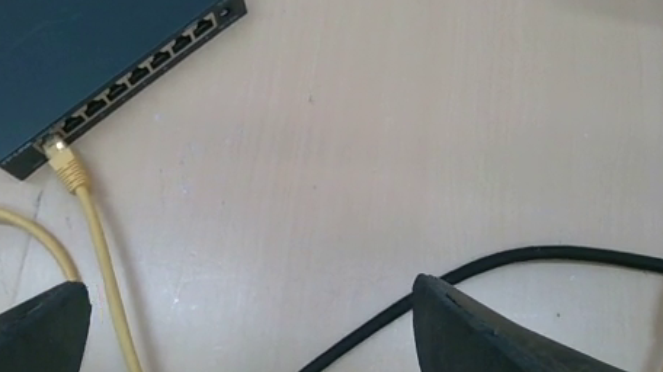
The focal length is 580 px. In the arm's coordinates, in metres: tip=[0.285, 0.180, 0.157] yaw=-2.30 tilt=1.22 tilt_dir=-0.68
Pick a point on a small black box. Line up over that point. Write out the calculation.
Small black box: pixel (60, 39)
Spot straight below the gripper: (297, 351)
Offset right in the image ≈ -0.117 m
Offset up in the image ≈ 0.161 m
Image right, in the arm's axes = (cos(yaw), sin(yaw)) = (cos(-2.30), sin(-2.30)) = (-0.666, -0.746)
Image up, in the arm's axes = (-sin(yaw), cos(yaw)) = (0.746, -0.666)
Move = offset right · image right + offset up · image up = -0.117 · (-0.666, -0.746) + 0.161 · (0.746, -0.666) = (0.198, -0.020) m
New position = tip + move = (0.285, 0.180) + (0.198, -0.020) = (0.483, 0.160) m
Length of the move = √(0.198² + (-0.020)²) = 0.199 m
Lined up before moving (within 0.02 m)? 0.199 ≥ 0.02, so no
